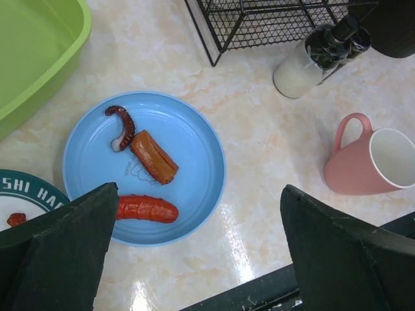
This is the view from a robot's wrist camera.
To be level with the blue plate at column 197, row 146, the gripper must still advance 0.181 m.
